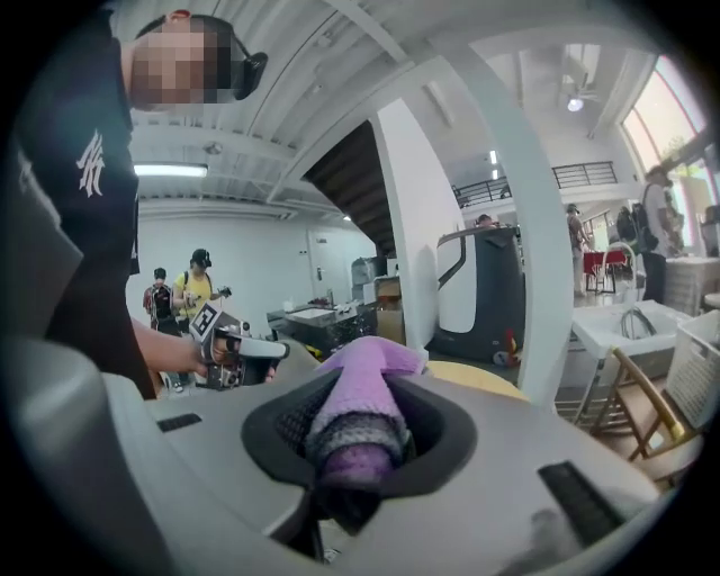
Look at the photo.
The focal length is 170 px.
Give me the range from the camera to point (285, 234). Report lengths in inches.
Approximately 129.5 in.
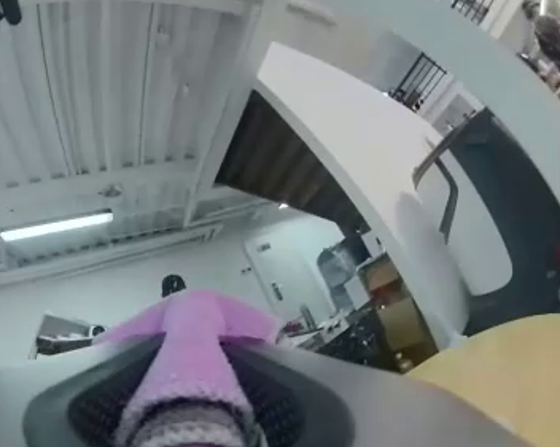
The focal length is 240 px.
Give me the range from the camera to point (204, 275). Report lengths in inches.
Approximately 138.5 in.
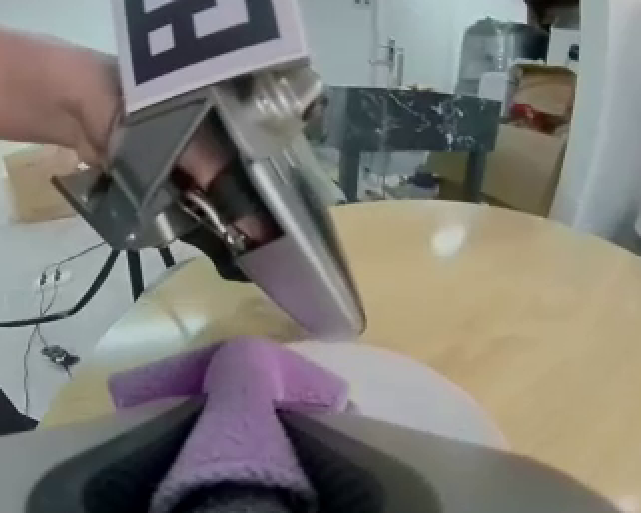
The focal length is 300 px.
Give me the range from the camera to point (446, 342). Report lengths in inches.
Approximately 7.3 in.
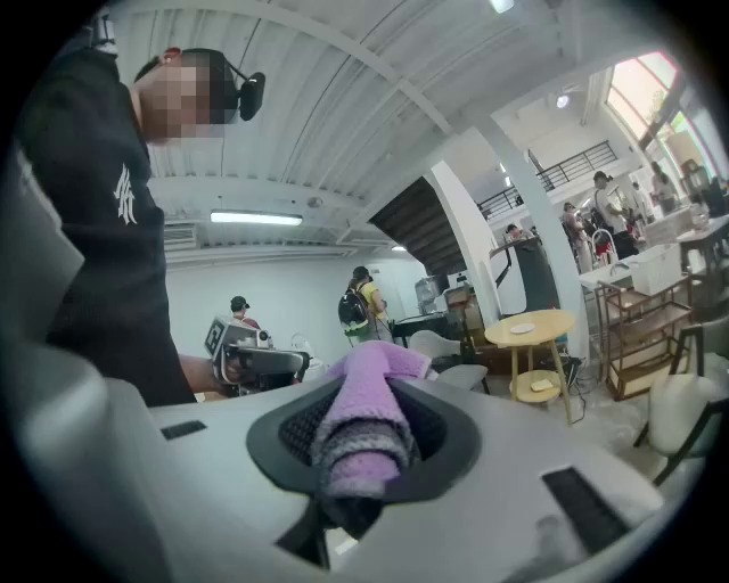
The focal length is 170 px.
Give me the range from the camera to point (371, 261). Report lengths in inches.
Approximately 185.5 in.
